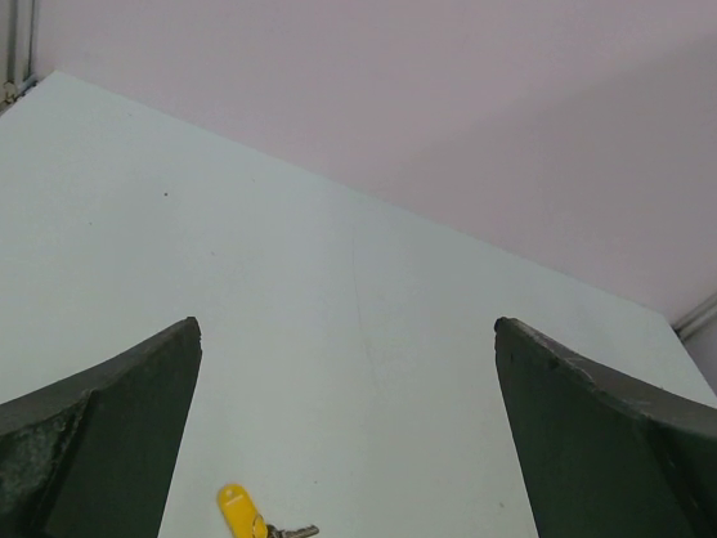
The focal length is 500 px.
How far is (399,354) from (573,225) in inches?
17.21

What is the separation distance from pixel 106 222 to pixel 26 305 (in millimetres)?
127

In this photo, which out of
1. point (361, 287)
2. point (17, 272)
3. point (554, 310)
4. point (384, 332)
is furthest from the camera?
point (554, 310)

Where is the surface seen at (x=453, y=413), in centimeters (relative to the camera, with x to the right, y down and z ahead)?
(10.2, 15.4, 53.6)

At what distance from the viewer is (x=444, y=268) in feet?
2.389

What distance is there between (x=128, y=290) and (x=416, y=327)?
323 mm

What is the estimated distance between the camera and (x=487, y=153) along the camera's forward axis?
734 millimetres

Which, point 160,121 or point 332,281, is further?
point 160,121

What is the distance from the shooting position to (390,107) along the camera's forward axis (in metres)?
0.683

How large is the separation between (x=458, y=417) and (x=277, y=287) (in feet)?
0.784

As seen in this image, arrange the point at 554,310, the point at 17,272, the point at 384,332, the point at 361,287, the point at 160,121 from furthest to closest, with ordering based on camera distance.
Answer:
the point at 554,310 > the point at 160,121 > the point at 361,287 > the point at 384,332 > the point at 17,272

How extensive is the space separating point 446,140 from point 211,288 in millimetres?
402

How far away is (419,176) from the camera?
2.481ft

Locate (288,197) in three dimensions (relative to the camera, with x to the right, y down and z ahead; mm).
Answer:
(-93, -96, 676)

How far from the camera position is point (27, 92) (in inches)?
24.06

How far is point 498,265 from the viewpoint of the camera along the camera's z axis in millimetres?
805

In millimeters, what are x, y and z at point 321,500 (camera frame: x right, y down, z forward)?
(-30, 185, 401)

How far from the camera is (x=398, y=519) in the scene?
1.379 feet

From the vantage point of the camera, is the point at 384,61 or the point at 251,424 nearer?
the point at 251,424

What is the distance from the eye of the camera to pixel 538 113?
695 mm

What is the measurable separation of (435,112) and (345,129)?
126 mm

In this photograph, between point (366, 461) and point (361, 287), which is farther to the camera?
point (361, 287)

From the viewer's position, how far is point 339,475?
42.3 cm
